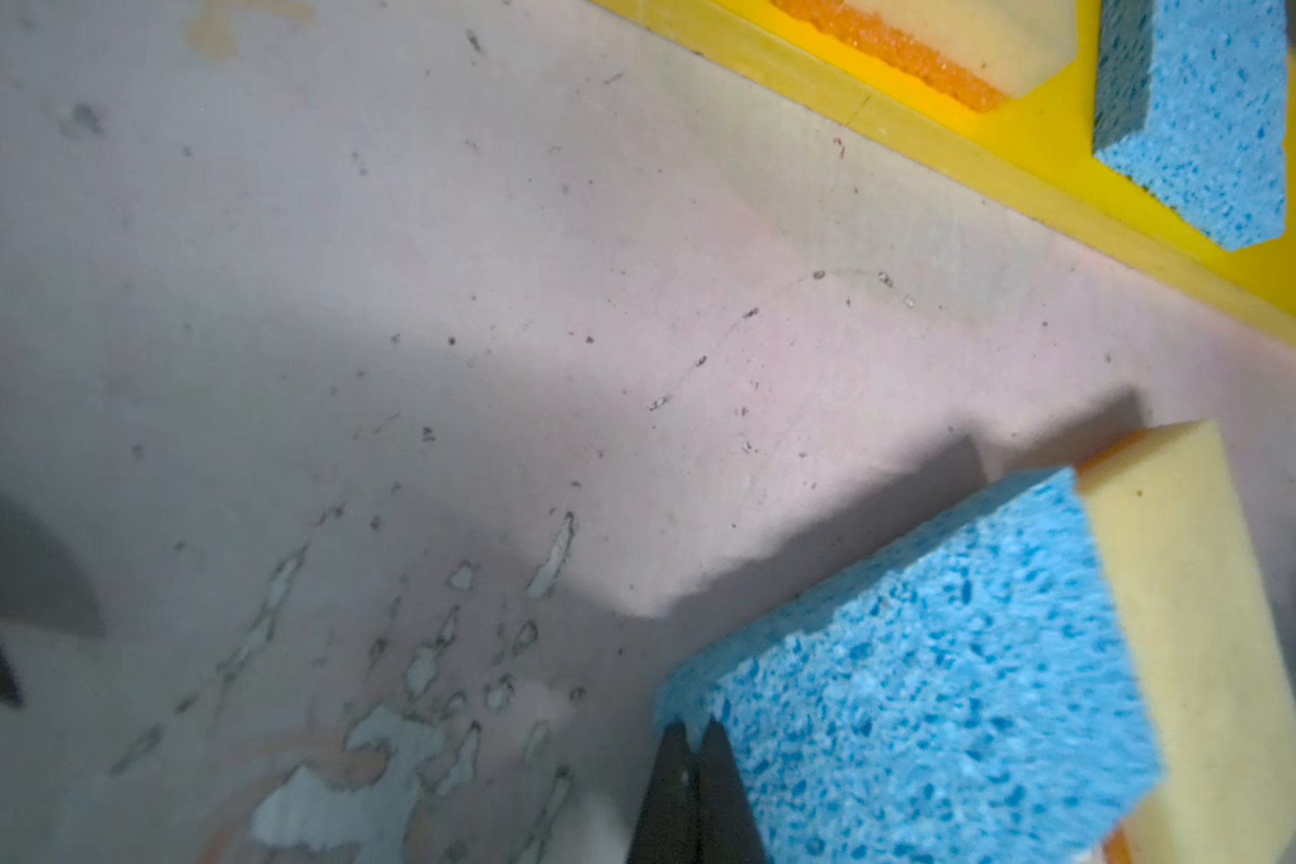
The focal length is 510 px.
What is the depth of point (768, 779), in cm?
9.0
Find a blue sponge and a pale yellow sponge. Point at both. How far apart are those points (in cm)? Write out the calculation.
Blue sponge: pixel (926, 702), depth ≈ 10.1 cm
Pale yellow sponge: pixel (978, 8), depth ≈ 10.7 cm
Offset in the image plane ≈ 13.3 cm
Depth offset = 10.7 - 10.1 = 0.6 cm
Total distance = √(offset in the image plane² + depth offset²) = √(13.3² + 0.6²) = 13.3 cm
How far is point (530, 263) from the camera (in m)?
0.10
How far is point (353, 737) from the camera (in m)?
0.09
